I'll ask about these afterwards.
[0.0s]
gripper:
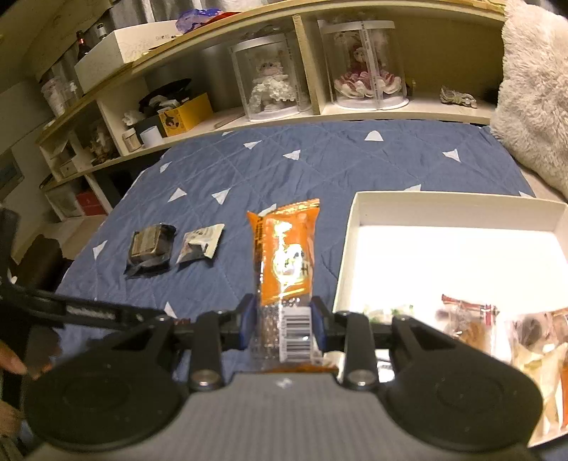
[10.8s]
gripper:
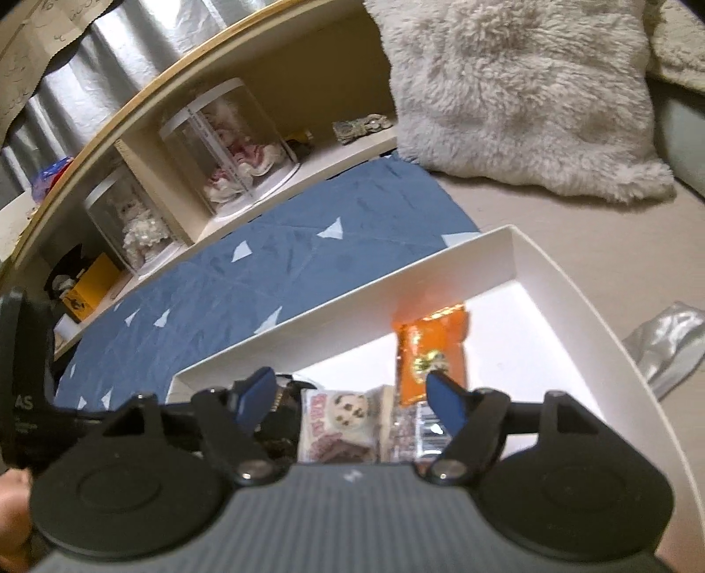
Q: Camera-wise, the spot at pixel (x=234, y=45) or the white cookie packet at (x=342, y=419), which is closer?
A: The white cookie packet at (x=342, y=419).
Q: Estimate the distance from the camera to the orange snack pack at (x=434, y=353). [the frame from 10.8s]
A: 0.196 m.
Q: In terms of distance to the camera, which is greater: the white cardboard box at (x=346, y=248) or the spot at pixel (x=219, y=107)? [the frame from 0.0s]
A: The spot at pixel (x=219, y=107).
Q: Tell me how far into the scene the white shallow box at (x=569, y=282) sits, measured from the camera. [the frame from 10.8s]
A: 0.161 m.
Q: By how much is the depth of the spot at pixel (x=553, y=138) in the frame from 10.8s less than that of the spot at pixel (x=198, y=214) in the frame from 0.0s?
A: 0.168 m.
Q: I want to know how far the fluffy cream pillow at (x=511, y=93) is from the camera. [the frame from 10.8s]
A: 0.239 m.
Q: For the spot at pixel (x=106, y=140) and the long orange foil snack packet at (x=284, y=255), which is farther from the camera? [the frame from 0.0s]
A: The spot at pixel (x=106, y=140).
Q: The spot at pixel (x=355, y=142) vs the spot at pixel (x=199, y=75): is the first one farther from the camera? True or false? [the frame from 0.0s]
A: False.
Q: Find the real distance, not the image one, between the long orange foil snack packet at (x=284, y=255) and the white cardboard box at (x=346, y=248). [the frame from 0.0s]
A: 0.118 m.
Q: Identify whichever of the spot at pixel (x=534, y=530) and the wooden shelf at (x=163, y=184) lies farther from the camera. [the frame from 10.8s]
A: The wooden shelf at (x=163, y=184).
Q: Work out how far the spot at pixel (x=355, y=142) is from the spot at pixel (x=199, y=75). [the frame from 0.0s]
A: 0.725 m.
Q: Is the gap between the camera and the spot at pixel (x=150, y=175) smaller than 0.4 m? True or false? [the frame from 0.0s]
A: False.
